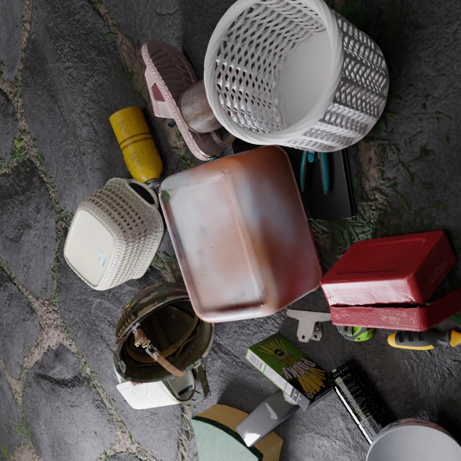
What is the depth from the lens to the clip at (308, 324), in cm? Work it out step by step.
Opposite edges: (286, 314), (330, 314)
Physical size across the line of sight ≈ 7.7 cm
Apparent size = 330 − 286 = 44 px
Focal length ≈ 590 px
Distance = focal length × physical size ÷ apparent size = 590 × 7.7 ÷ 44 = 103.2 cm
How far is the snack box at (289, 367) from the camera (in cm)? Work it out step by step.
Opposite edges: (259, 341), (322, 398)
Physical size across the line of sight ≈ 15.0 cm
Apparent size = √((322 − 259)² + (398 − 341)²) = 85 px
Distance = focal length × physical size ÷ apparent size = 590 × 15.0 ÷ 85 = 104.1 cm
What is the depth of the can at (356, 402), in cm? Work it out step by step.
Opposite edges: (339, 365), (381, 430)
Physical size across the line of sight ≈ 12.6 cm
Apparent size = √((381 − 339)² + (430 − 365)²) = 77 px
Distance = focal length × physical size ÷ apparent size = 590 × 12.6 ÷ 77 = 96.5 cm
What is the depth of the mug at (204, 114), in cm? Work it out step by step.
Opposite edges: (189, 87), (223, 147)
Physical size across the line of sight ≈ 11.9 cm
Apparent size = √((223 − 189)² + (147 − 87)²) = 69 px
Distance = focal length × physical size ÷ apparent size = 590 × 11.9 ÷ 69 = 101.8 cm
